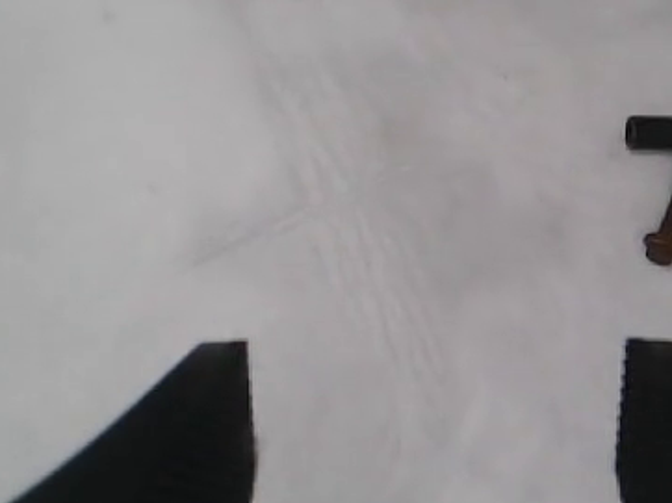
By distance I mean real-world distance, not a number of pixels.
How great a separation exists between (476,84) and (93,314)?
0.747 feet

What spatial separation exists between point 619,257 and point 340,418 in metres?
0.16

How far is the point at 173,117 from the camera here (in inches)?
19.42

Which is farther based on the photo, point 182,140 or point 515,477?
point 182,140

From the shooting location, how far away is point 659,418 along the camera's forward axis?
95 millimetres

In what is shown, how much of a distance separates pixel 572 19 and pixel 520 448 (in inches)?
9.23

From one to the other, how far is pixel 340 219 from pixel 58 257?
0.14m

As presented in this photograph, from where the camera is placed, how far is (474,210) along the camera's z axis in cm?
46.7

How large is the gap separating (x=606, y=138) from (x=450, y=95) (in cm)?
8.7

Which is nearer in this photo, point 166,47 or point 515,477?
point 515,477

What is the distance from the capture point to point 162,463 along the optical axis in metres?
0.09

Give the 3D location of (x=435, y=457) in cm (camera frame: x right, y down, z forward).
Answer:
(4.7, 9.5, 43.5)

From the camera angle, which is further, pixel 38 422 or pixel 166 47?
pixel 166 47

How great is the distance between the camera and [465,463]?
433 millimetres

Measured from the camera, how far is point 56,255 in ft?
1.56

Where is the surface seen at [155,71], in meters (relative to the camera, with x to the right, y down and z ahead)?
(-0.098, -0.098, 0.502)

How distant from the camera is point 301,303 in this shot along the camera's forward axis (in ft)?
1.51

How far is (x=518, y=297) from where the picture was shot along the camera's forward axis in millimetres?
453

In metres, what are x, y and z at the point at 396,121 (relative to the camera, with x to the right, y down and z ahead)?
(0.032, -0.069, 0.485)

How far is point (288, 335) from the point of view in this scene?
45.6 centimetres

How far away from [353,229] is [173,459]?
14.97 inches
